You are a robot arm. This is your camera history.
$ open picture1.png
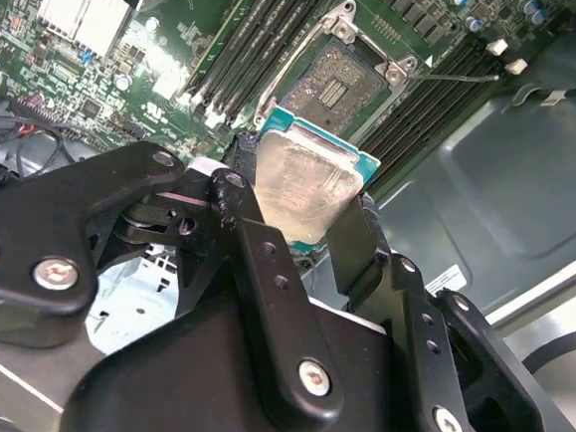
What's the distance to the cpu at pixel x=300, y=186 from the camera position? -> 0.146 meters
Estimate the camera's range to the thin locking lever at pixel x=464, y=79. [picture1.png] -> 0.268 meters
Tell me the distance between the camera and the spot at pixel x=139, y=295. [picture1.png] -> 0.272 meters
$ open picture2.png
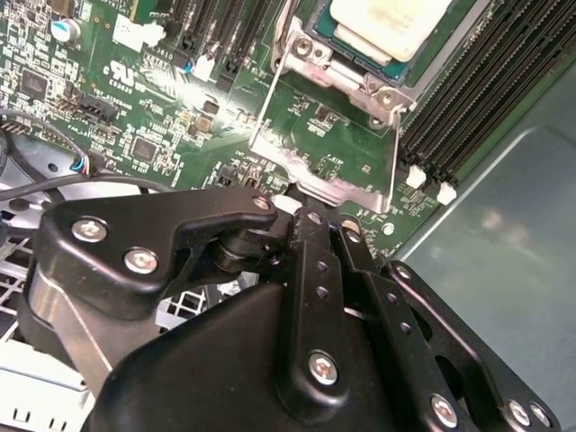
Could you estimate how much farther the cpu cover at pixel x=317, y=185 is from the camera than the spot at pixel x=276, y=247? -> 0.041 meters
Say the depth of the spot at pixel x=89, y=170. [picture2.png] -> 0.180 meters
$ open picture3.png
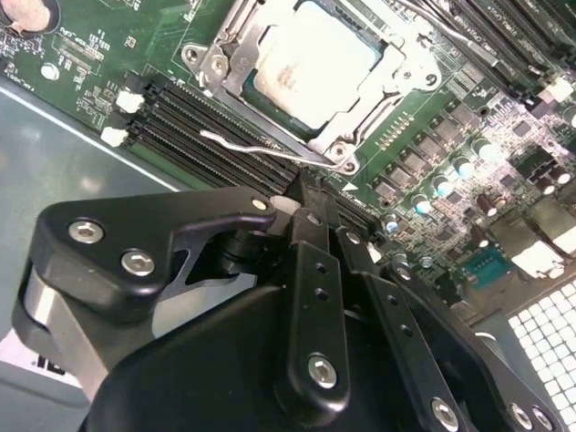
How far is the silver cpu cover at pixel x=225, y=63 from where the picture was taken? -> 0.158 meters
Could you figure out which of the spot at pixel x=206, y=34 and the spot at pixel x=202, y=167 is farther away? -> the spot at pixel x=202, y=167
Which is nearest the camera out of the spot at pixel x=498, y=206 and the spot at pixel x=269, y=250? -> the spot at pixel x=269, y=250
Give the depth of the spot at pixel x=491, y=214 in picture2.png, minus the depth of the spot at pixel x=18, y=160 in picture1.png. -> -0.094 meters
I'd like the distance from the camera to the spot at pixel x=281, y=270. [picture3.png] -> 0.098 meters
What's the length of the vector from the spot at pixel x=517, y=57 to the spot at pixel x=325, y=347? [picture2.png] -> 0.167 meters
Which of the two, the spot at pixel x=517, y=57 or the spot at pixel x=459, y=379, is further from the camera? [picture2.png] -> the spot at pixel x=517, y=57
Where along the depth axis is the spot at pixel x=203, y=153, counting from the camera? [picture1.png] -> 0.300 meters
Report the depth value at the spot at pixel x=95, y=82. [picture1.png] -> 0.266 meters
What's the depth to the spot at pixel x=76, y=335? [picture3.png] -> 0.065 meters
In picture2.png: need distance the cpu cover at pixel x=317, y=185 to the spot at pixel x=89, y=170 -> 0.117 meters
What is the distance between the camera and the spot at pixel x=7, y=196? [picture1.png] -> 0.067 meters
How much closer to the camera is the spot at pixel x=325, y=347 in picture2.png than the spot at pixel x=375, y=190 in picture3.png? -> 0.124 meters
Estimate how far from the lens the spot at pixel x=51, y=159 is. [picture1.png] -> 0.289 meters
